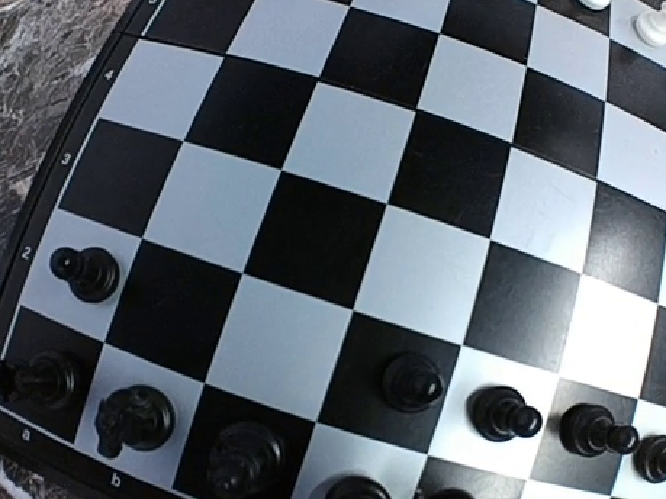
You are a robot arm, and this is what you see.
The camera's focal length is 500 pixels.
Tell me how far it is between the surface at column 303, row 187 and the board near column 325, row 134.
approximately 18 millimeters
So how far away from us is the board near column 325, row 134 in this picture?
approximately 144 millimeters
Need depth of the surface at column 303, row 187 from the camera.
approximately 140 millimeters
